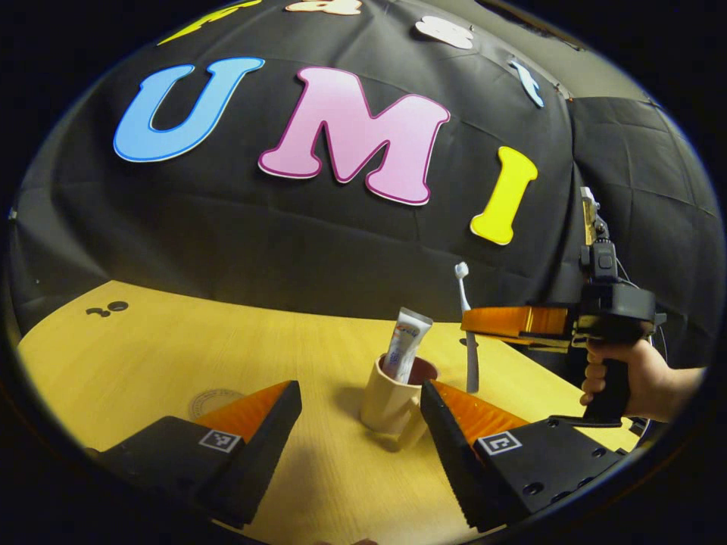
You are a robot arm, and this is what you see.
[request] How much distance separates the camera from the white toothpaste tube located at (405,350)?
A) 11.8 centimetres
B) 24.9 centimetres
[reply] B
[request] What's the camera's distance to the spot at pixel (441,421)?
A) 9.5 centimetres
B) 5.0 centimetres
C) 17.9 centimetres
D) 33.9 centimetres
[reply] A
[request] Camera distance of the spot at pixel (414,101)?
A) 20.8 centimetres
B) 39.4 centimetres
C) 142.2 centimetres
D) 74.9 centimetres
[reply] B
